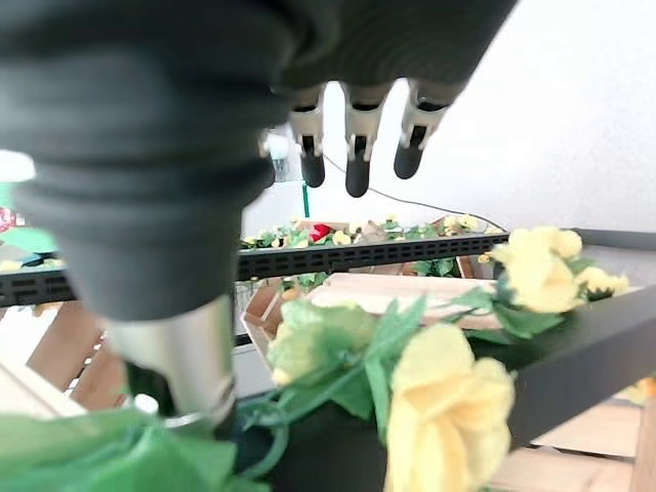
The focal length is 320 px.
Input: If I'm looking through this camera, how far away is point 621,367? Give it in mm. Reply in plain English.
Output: Close to 143 mm.
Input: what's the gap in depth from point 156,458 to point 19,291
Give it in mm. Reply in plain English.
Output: Roughly 273 mm.
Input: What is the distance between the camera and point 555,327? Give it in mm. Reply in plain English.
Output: It's roughly 145 mm from the lens.
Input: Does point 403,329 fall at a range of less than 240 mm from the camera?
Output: Yes
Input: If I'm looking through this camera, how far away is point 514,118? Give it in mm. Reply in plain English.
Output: 866 mm or so.
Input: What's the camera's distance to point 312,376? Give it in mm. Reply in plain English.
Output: Point 312,376 sits about 102 mm away.
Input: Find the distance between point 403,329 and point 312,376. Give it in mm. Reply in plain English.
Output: Best guess: 32 mm.
